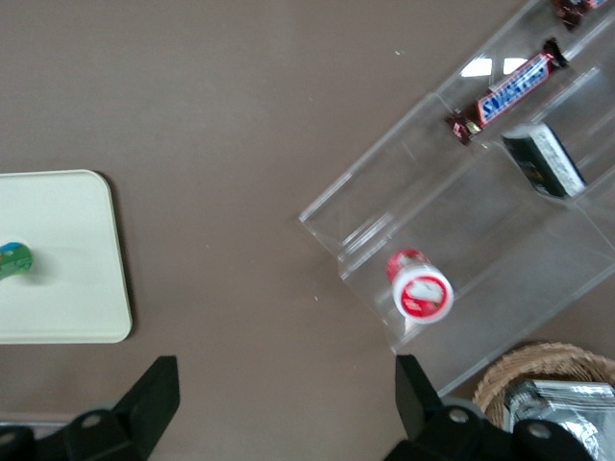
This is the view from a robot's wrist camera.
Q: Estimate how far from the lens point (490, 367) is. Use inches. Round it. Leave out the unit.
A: 21
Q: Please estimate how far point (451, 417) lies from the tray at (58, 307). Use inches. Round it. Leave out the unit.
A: 26
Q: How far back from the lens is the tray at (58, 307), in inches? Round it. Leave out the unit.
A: 23
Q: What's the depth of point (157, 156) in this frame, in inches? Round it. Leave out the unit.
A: 20
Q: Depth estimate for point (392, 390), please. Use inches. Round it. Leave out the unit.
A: 22
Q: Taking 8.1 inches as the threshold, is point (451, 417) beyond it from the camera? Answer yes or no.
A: No
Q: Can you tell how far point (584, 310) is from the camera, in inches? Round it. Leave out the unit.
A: 20
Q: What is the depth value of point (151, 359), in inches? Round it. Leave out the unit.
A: 23
